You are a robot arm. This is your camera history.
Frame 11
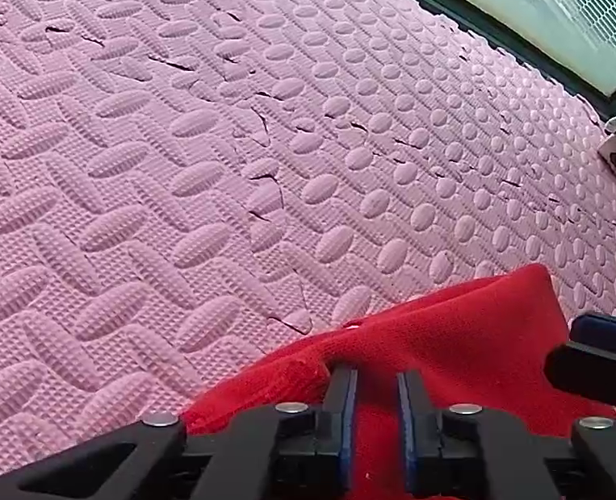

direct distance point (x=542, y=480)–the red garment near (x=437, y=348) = 4.7 inches
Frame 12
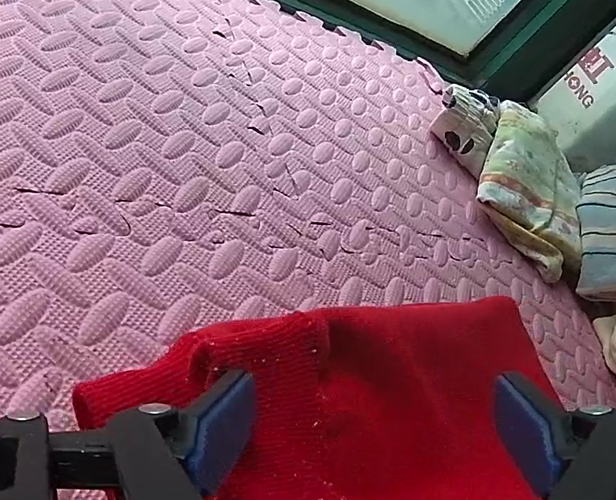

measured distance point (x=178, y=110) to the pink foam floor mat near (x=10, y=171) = 5.2 inches
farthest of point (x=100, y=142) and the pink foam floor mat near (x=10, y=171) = Point (x=100, y=142)
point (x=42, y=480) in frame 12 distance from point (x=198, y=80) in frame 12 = 14.1 inches
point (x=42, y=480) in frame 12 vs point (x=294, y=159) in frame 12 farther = Point (x=294, y=159) in frame 12
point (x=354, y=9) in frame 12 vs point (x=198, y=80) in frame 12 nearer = Point (x=198, y=80) in frame 12
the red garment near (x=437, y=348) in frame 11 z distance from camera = 7.6 inches
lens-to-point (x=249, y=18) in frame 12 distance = 20.0 inches
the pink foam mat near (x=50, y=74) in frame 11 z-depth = 10.1 inches
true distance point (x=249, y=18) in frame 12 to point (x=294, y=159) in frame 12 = 7.1 inches
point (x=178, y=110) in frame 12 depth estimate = 14.5 inches
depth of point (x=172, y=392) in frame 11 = 7.9 inches
